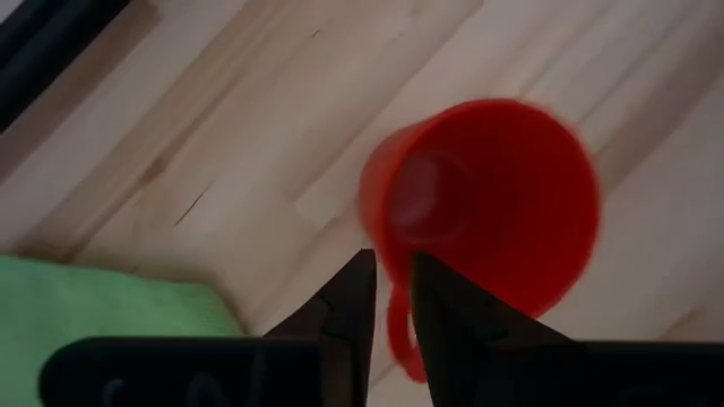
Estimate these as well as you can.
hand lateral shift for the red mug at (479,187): right: 53 millimetres
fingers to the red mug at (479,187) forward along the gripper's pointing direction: 97 millimetres
